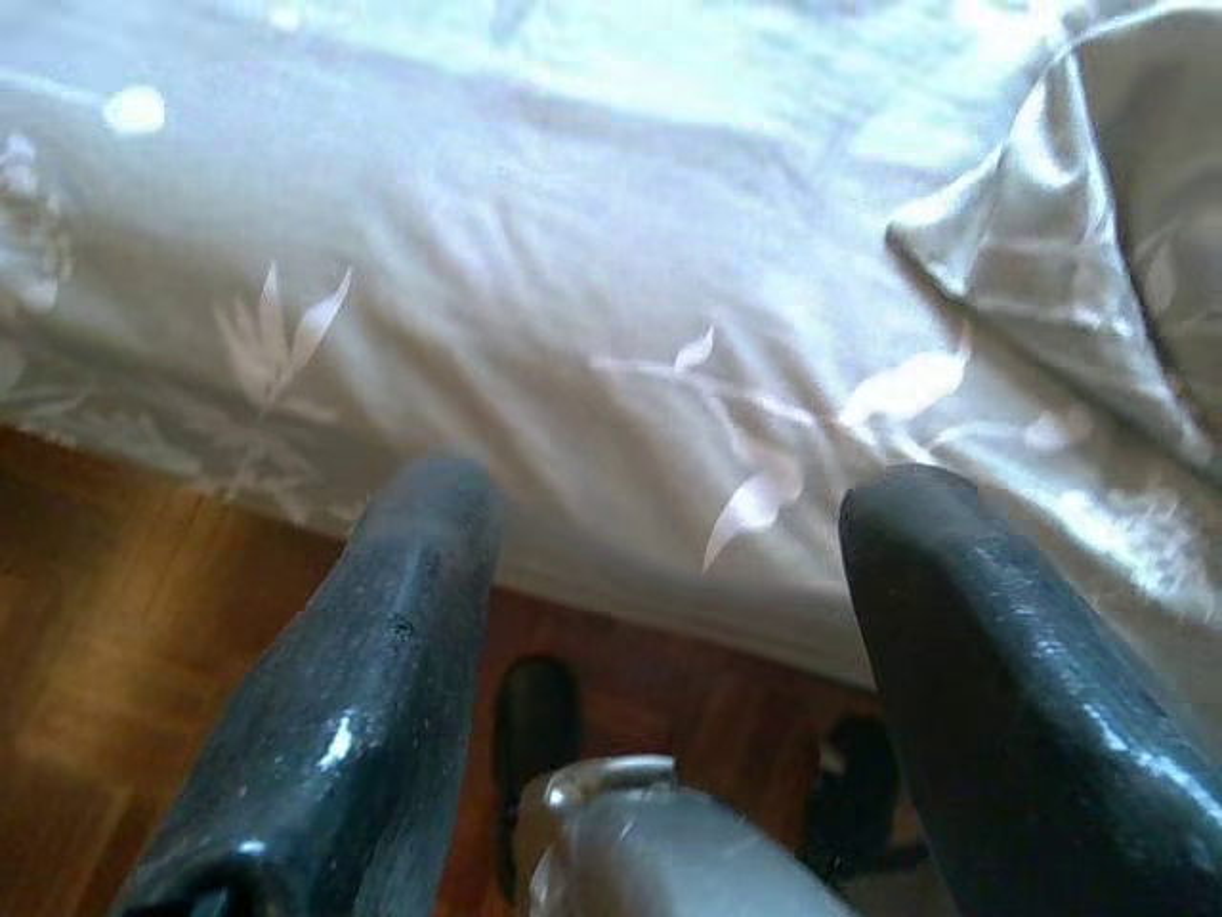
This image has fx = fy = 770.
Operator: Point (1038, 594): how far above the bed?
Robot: approximately 21.1 centimeters
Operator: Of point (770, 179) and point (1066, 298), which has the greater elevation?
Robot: point (1066, 298)
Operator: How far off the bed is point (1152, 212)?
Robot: approximately 3.3 centimeters
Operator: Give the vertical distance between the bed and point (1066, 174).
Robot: approximately 3.9 centimeters
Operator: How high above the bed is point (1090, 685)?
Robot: approximately 21.8 centimeters
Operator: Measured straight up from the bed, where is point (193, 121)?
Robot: approximately 0.0 centimeters
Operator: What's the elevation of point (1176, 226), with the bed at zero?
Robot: approximately 3.7 centimeters
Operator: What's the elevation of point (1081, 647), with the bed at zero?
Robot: approximately 21.6 centimeters
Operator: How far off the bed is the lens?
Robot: approximately 27.5 centimeters
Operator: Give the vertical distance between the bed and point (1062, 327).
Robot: approximately 2.0 centimeters
